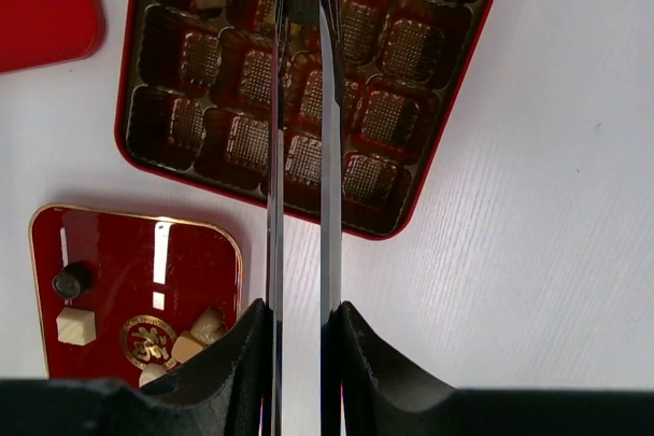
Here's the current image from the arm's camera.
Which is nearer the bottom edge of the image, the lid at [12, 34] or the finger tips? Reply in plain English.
The finger tips are closer to the bottom edge than the lid at [12, 34].
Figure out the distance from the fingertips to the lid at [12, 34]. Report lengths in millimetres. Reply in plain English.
Looks like 297mm.
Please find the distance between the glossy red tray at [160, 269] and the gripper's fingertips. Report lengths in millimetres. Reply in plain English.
The glossy red tray at [160, 269] is 218mm away.
